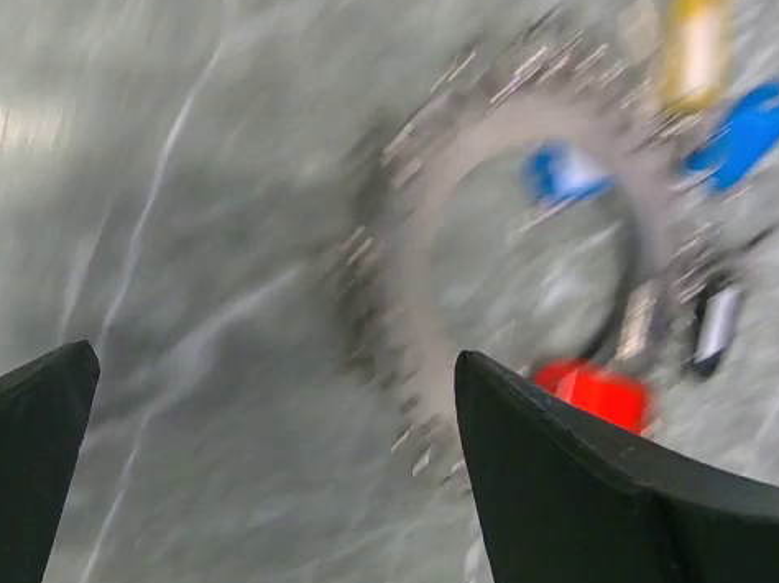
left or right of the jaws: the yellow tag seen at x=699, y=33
Right, I think.
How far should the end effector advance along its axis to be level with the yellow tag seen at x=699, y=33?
Something like 5.8 inches.
